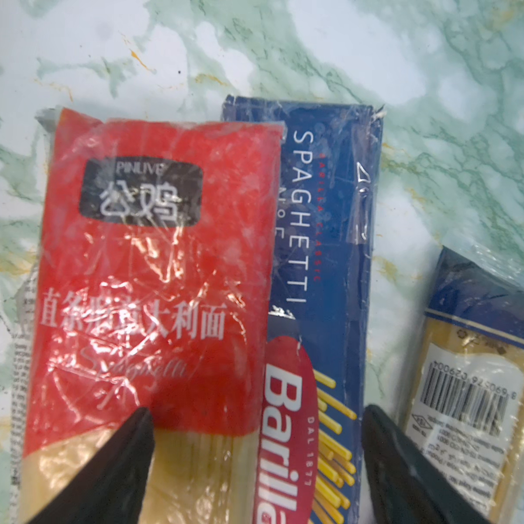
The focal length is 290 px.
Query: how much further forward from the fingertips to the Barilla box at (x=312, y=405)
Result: Around 1.9 cm
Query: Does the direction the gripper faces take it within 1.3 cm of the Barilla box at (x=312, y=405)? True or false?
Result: False
